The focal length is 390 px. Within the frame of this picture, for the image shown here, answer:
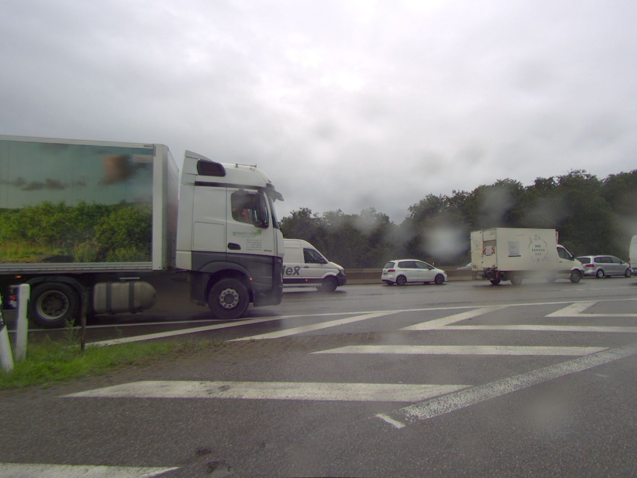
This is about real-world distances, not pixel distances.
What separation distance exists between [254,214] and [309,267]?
31.3 ft

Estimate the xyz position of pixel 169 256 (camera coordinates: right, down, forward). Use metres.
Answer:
(-3.47, 0.39, 9.18)

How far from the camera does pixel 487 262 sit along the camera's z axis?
21680 millimetres

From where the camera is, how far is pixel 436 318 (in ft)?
27.3

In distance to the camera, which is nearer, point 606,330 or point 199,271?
point 606,330

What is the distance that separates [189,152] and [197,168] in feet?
1.42

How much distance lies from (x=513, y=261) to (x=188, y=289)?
18.9m

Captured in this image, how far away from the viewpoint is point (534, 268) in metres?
23.0

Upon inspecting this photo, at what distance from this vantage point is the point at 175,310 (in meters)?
8.96

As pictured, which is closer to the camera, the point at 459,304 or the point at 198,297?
the point at 198,297

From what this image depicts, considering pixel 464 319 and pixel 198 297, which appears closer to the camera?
pixel 464 319

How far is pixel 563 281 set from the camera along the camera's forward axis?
22919 millimetres

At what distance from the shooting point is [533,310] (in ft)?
30.1

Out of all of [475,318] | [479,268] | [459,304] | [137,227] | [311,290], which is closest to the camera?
[475,318]

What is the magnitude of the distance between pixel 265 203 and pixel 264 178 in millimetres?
627

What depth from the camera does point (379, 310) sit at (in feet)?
32.2

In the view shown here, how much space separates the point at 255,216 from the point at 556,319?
7014 mm

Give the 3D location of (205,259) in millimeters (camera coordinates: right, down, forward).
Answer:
(-2689, 476, 9384)

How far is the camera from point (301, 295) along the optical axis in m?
19.0

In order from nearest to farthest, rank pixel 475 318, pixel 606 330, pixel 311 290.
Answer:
1. pixel 606 330
2. pixel 475 318
3. pixel 311 290

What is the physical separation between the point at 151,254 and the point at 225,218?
1.86m

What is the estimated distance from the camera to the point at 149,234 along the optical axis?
9.11 metres

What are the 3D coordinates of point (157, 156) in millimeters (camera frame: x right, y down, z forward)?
(-3819, -1878, 9452)
